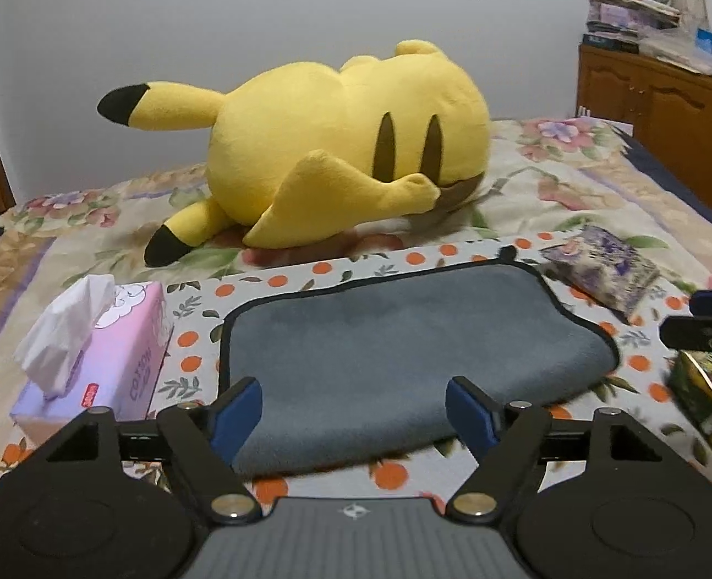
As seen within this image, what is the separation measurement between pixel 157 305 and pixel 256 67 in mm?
1308

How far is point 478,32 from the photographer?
1.366 metres

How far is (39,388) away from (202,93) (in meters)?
0.393

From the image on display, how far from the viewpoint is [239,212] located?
19.51 inches

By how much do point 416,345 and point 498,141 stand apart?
657 millimetres

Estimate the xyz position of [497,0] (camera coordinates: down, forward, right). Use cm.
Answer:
(-117.4, 128.4, 57.5)

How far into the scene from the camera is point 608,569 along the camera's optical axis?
3.8 centimetres

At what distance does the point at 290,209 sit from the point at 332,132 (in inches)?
4.46

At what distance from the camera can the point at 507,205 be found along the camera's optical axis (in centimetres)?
58.5

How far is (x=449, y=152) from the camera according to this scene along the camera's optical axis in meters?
0.487

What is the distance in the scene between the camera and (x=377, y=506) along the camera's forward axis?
60 mm

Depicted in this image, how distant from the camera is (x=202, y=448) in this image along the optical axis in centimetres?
7.7

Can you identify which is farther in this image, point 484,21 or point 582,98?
point 582,98

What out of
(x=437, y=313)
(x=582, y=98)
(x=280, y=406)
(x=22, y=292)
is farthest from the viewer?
(x=582, y=98)

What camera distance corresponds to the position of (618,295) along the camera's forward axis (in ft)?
1.129

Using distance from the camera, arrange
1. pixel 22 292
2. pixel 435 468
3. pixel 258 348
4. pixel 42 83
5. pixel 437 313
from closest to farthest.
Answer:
pixel 435 468
pixel 258 348
pixel 437 313
pixel 22 292
pixel 42 83

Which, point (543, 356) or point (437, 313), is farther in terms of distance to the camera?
point (437, 313)

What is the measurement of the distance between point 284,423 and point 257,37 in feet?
4.747

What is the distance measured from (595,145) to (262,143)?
761mm

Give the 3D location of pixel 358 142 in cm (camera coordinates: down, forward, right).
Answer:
(-17.7, 47.4, 0.3)

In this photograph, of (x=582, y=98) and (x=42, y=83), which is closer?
(x=42, y=83)

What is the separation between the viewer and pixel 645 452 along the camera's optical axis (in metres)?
0.070

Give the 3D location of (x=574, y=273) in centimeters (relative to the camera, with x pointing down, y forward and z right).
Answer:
(-1.7, 38.2, 22.6)
